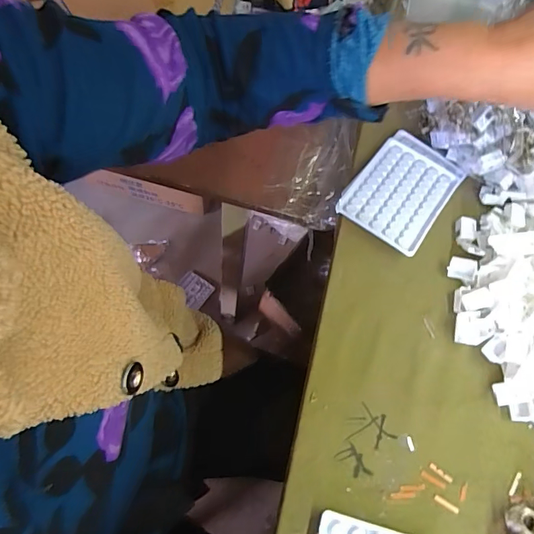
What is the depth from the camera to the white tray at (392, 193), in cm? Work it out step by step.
Edge pixels: (429, 146), (372, 234)
Real size parallel to the image plane ≈ 11.5 cm
Size in pixels = sqrt((429 - 372)^2 + (234 - 146)^2) = 105 px
Focal length ≈ 430 px
Distance from the camera = focal length * real size / size in pixels = 430 * 11.5 / 105 = 47.1 cm
